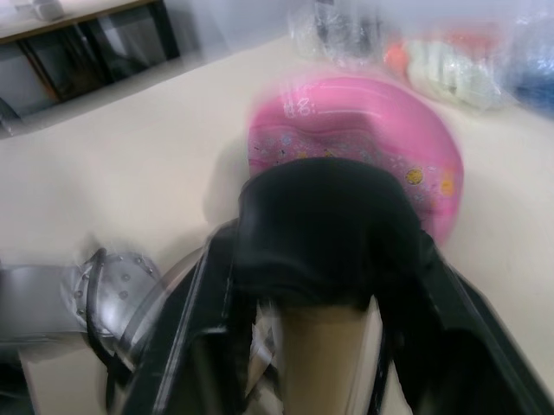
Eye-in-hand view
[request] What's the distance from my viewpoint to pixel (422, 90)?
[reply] around 53.0 cm
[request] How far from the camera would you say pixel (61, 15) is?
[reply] around 113.1 cm
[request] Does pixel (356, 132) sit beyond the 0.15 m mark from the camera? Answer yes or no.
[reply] yes
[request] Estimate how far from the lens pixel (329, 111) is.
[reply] around 27.2 cm
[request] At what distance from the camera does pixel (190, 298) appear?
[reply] around 6.2 cm
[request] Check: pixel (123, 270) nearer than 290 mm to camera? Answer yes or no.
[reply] yes
